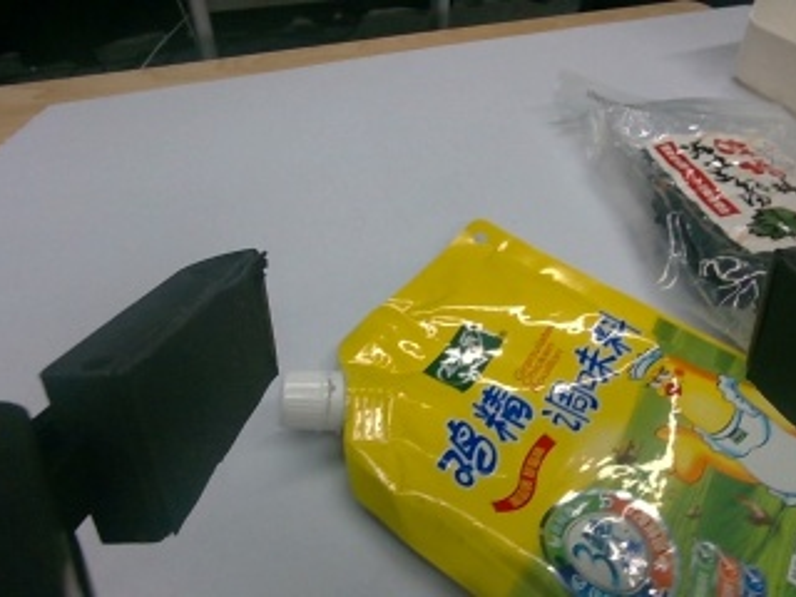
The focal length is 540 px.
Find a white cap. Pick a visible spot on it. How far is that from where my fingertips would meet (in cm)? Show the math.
Where the fingertips would meet: pixel (501, 275), depth ≈ 10.8 cm
White cap: pixel (314, 389), depth ≈ 18.4 cm
Forward = object depth - fingertip depth = 18.4 - 10.8 = 7.6 cm
Right of the fingertips ≈ -6.0 cm
Down from the fingertips ≈ 3.5 cm
Total distance = √(forward² + right² + down²) = √(7.6² + (-6.0)² + 3.5²) = 10.3 cm
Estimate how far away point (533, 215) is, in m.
0.30
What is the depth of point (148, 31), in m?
1.75
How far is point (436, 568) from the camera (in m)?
0.17
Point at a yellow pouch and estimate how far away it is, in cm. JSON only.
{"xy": [575, 458], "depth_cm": 18.6}
